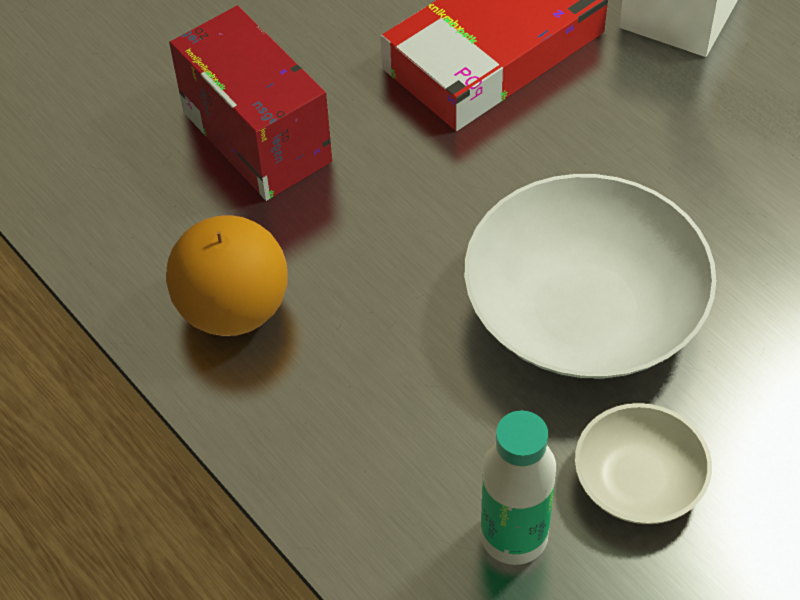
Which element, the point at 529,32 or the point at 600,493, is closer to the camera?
the point at 600,493

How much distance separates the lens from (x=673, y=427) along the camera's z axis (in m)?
1.044

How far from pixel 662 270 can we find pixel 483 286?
131 millimetres

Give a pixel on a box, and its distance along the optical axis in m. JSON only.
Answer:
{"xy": [252, 101], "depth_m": 1.136}

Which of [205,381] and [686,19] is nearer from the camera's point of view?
[205,381]

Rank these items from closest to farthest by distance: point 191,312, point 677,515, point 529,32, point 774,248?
point 677,515 < point 191,312 < point 774,248 < point 529,32

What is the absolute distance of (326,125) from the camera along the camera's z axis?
1168 mm

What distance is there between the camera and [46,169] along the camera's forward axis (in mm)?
1207

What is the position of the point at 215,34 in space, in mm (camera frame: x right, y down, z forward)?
(-138, -198, 1176)

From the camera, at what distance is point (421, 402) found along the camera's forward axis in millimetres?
1078

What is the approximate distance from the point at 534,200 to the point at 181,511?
3.547 ft

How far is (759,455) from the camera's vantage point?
1.048 m

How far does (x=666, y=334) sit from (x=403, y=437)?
19.6 cm

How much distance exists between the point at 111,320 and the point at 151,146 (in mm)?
164

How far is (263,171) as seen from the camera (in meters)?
1.156

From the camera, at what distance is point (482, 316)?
1.062 metres

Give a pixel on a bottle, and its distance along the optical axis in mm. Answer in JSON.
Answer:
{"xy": [517, 490], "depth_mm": 930}

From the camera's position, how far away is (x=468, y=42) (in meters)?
1.220

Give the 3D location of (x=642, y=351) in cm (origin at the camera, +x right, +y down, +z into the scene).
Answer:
(16.7, 3.5, 108.3)
